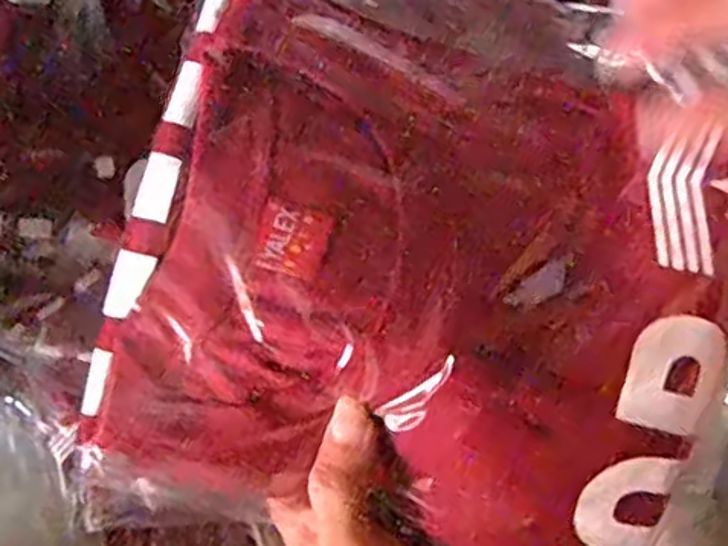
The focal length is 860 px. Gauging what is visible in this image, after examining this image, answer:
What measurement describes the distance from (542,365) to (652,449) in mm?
52

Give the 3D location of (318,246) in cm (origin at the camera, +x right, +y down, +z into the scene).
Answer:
(-1.6, -1.0, 30.4)

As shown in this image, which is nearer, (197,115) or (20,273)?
(197,115)

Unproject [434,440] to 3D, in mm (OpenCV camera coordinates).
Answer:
(25, 61, 321)

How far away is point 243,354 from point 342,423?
0.05 metres

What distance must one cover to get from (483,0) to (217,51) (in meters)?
0.56

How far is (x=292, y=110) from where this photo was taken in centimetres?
31.4

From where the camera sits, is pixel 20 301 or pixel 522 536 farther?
pixel 20 301

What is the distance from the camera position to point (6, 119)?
614 millimetres

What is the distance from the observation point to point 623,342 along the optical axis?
12.93 inches

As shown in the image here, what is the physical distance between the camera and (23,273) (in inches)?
24.32

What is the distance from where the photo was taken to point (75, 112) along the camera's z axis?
25.11 inches

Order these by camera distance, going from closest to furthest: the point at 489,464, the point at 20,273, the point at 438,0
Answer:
the point at 489,464 → the point at 20,273 → the point at 438,0

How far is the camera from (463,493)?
32.5 cm

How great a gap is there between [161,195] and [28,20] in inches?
16.28

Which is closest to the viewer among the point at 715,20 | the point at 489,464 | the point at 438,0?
the point at 715,20

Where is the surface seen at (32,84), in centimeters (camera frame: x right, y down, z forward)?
(-24.9, -14.2, 62.8)

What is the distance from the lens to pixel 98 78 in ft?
2.13

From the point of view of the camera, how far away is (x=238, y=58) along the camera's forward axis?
1.009 ft

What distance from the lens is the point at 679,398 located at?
1.075ft

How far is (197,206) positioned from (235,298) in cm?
3.5

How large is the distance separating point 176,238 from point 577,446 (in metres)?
0.16
